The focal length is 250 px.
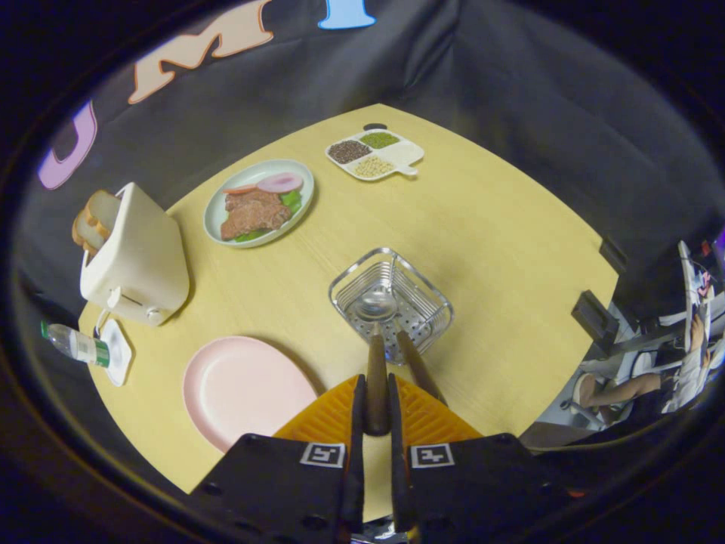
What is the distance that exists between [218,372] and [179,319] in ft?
0.423

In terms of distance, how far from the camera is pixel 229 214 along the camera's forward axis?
357 mm

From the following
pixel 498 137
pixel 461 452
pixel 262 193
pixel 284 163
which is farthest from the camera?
pixel 498 137

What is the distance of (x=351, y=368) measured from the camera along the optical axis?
0.279m

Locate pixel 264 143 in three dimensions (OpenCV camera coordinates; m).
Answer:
(-0.283, -0.415, 0.568)

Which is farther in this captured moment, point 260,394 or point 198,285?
point 198,285

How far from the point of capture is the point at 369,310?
27.7 cm

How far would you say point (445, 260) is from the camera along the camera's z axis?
0.339 meters

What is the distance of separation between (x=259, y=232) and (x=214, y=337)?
7.48 inches

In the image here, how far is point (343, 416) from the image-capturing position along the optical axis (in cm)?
8.9

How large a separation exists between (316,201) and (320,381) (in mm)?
322

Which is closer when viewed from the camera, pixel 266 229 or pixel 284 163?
pixel 266 229

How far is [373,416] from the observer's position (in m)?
0.095

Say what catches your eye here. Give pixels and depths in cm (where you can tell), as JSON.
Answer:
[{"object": "yellow table", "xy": [501, 249], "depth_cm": 34.4}, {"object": "pink plate", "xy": [236, 389], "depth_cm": 25.9}, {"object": "spoon", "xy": [377, 355]}, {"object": "divided tray", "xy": [375, 154], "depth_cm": 44.3}, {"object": "wire cutlery holder", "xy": [391, 302]}, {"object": "toaster", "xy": [134, 258]}]

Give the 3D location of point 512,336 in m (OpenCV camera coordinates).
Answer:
(0.202, 0.099, 0.280)

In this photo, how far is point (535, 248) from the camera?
34.0 cm

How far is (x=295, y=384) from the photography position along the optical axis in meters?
0.265

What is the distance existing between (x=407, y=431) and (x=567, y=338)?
34.9 centimetres
